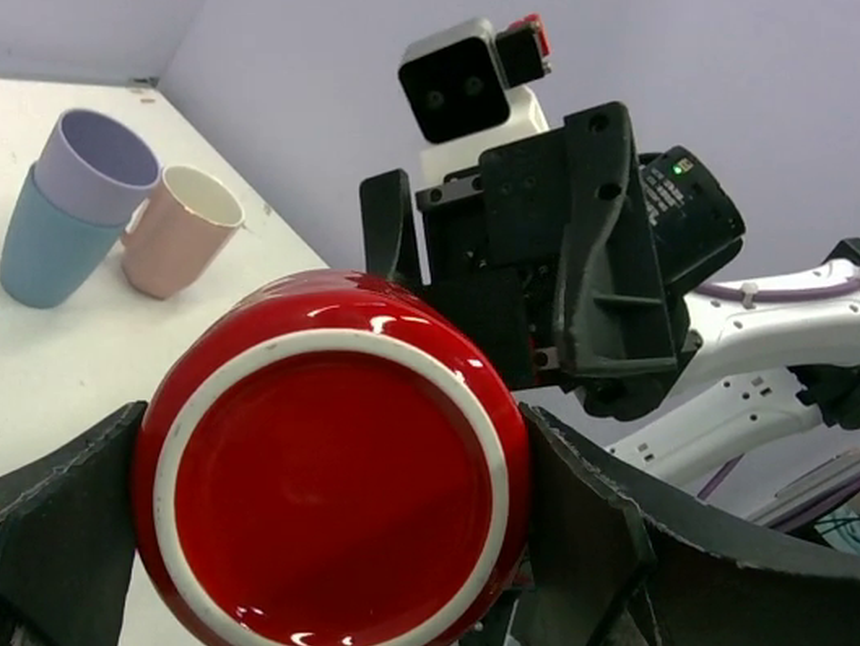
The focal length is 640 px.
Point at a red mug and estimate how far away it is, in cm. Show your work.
Position in the image: (332, 467)
Edge pixels: (189, 628), (472, 345)
Apparent size = sqrt((472 - 189)^2 + (628 - 345)^2) = 400 px
Physical size ≈ 7.4 cm
Depth = focal length * physical size / apparent size = 640 * 7.4 / 400 = 11.8 cm
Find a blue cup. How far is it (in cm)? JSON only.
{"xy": [54, 251], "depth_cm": 46.9}
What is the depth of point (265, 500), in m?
0.118
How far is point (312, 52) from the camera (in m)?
0.871
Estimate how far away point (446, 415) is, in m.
0.119
